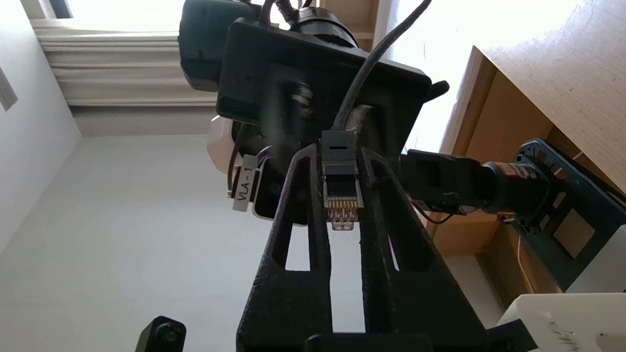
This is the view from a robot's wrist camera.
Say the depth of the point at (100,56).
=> 2.36 metres
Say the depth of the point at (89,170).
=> 2.37 metres
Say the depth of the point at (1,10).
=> 1.94 metres
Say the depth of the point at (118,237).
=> 1.94 metres
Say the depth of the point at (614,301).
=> 0.33 metres
